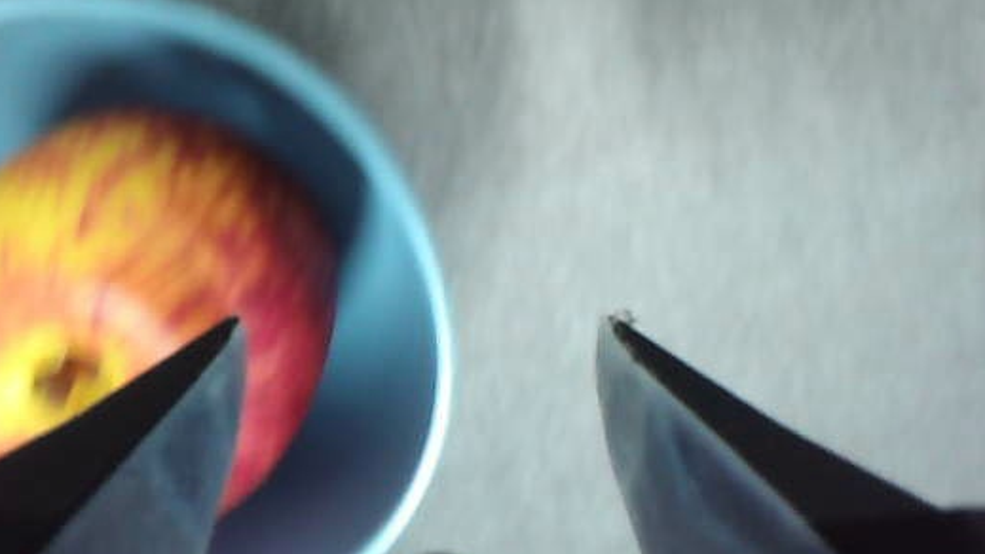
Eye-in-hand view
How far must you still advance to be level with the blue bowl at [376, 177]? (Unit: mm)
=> roughly 36 mm
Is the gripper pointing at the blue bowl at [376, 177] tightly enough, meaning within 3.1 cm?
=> yes
